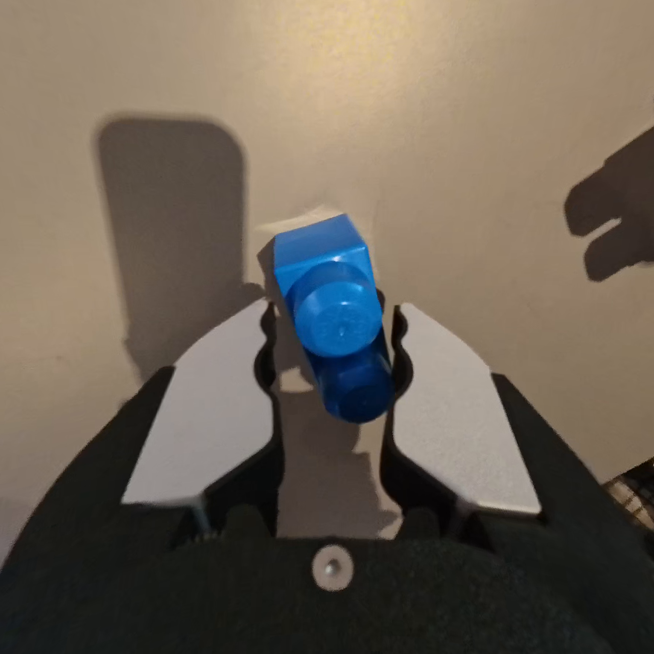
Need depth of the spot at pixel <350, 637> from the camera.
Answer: ~0.042 meters
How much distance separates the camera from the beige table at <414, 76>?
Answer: ~0.121 meters
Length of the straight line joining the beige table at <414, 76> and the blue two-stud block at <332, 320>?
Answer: ~0.093 meters
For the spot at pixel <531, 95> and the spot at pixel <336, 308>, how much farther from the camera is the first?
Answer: ~0.030 meters
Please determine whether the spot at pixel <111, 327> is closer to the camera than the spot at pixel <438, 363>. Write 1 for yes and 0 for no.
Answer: 0
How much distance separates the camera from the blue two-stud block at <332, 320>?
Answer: ~0.100 meters
